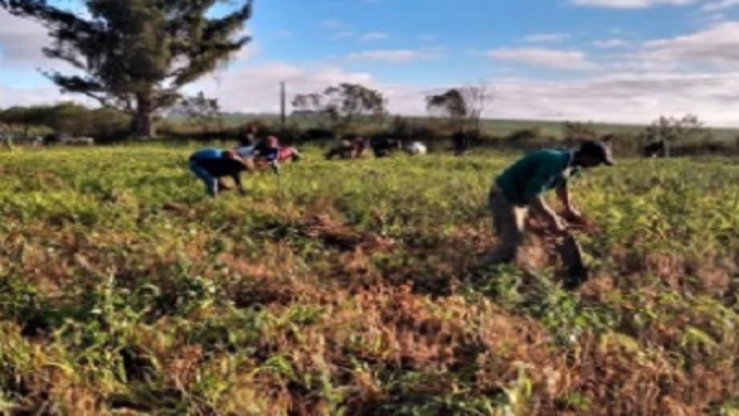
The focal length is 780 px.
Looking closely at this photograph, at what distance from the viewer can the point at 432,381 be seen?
3.72m

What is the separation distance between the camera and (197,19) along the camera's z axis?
33.5 m

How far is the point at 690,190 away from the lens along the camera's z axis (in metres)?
10.5

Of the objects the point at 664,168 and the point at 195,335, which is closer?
the point at 195,335

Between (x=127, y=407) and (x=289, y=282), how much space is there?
1.94 m

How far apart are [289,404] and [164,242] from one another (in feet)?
10.4

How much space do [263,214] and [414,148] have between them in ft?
60.1

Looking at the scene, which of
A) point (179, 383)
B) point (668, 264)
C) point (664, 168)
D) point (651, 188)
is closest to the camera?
point (179, 383)

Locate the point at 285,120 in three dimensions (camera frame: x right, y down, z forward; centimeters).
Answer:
(-388, -403, 3586)

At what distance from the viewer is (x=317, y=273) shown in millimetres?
5790

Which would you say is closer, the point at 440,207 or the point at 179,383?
the point at 179,383

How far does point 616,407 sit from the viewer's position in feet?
11.5

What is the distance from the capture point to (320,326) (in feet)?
14.0

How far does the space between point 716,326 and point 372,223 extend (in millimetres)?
4023

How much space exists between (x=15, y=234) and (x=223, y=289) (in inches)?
117

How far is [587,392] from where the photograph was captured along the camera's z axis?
362 cm

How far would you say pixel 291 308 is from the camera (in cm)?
447

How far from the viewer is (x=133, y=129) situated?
112ft

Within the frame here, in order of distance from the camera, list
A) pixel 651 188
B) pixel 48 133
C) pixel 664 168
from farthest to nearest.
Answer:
1. pixel 48 133
2. pixel 664 168
3. pixel 651 188

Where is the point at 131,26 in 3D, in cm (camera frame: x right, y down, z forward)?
(-973, -739, 3147)

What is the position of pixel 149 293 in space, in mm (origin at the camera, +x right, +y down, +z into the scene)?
(-1360, 530, 4748)

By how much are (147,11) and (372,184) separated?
2349 centimetres

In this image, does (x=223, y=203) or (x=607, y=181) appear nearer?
(x=223, y=203)
